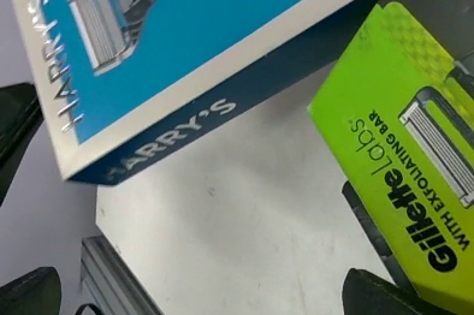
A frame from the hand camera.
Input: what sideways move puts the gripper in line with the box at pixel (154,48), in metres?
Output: left 0.016 metres
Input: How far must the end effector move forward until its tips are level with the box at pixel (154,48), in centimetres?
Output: 9.1 centimetres
